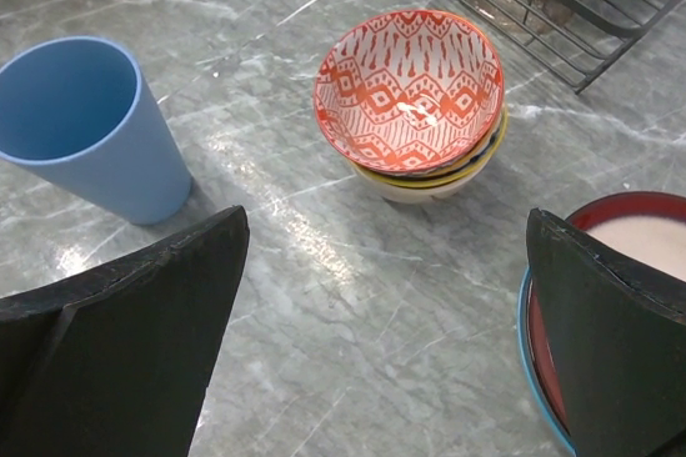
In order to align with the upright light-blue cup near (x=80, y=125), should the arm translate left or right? The upright light-blue cup near (x=80, y=125)? left.
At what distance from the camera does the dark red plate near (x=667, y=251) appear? The dark red plate near (x=667, y=251) sits about 38 centimeters away.
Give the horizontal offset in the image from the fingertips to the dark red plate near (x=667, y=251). 21 centimeters right or so.
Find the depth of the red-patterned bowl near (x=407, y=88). That's 35 centimeters.
